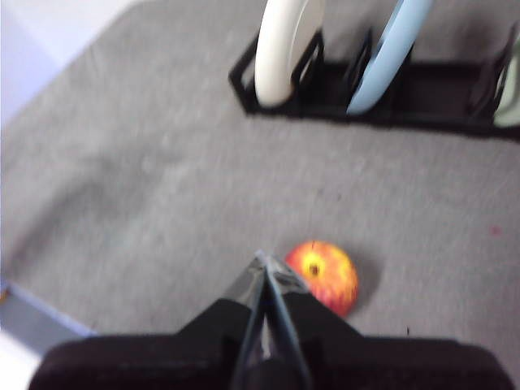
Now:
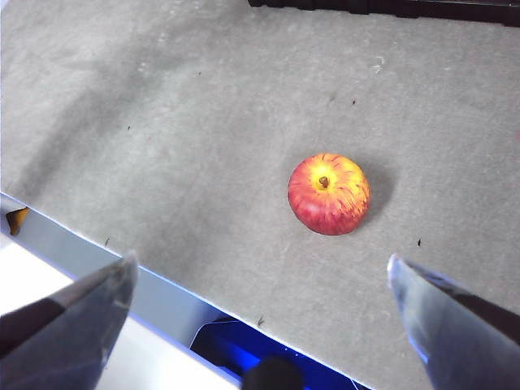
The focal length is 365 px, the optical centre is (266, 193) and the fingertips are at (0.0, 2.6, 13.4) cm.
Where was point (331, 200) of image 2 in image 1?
[321, 287]
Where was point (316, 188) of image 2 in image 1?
[307, 275]
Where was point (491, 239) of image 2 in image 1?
[476, 328]
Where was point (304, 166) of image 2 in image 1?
[295, 253]
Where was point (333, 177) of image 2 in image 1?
[323, 265]
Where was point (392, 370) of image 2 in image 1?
out of view
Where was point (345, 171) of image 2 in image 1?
[334, 260]
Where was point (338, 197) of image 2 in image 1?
[328, 284]
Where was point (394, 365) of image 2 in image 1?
out of view
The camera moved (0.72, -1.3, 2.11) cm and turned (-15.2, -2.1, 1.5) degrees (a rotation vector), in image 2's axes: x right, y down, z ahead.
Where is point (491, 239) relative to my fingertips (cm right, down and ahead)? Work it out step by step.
Same point in image 1: (476, 328)
Lens distortion: small
Corrected for the turn = (476, 328) rotated by (15.2, 2.1, -1.5) degrees = (484, 222)
Parallax in y = 222 - 239 = -17 px
Pixels from centre = 222 - 193 = 29 px
Depth = (focal length * move down - pixels from centre * move ahead) / parallax = (365 * (-1.3) - 29 * 2.11) / (-17) = (-474.5 - 61.19) / (-17) = -535.69 / (-17) = 31.5 cm
Right of the camera = (x - centre x) * depth / focal length = (491 - 266) * 31.5 / 365 = 19.4 cm
Down from the camera = (y - centre y) * depth / focal length = (239 - 193) * 31.5 / 365 = 4.0 cm
Offset = (right, down, depth) - fingertips = (19.4, 4.0, 31.5) - (0.0, 2.6, 13.4) = (19.4, 1.4, 18.1) cm
Would the fingertips close on that exact spot? no
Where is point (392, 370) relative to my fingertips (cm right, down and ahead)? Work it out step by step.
Same point in image 1: out of view, so can't triangulate
Depth by eye ≈ 30.0 cm
Right of the camera ≈ 10.2 cm
Down from the camera ≈ 14.5 cm
Offset = (right, down, depth) - fingertips = (10.2, 14.5, 30.0) - (0.0, 2.6, 13.4) = (10.2, 11.9, 16.6) cm
Would the fingertips close on that exact spot? no
